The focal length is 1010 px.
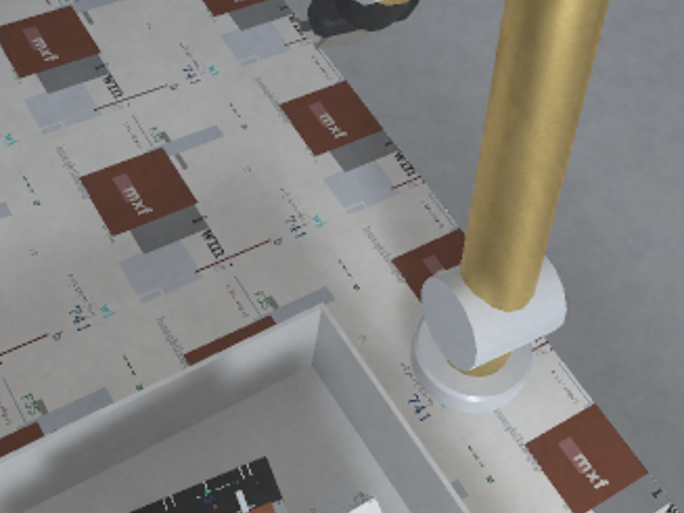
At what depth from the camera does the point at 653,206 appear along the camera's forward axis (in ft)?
6.86

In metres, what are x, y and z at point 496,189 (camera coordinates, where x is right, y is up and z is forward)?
(0.130, 0.056, 0.848)

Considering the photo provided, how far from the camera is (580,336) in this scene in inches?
74.45

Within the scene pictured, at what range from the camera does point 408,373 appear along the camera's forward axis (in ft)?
3.56

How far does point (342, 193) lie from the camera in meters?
1.21

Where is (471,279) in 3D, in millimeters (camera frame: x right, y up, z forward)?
(122, -22, 943)

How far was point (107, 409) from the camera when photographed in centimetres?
89.7

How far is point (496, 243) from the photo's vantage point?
89.0 cm

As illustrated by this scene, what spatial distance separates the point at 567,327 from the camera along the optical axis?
6.229 ft

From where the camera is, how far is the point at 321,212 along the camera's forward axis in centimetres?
119.2

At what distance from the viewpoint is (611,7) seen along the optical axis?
2.42 m
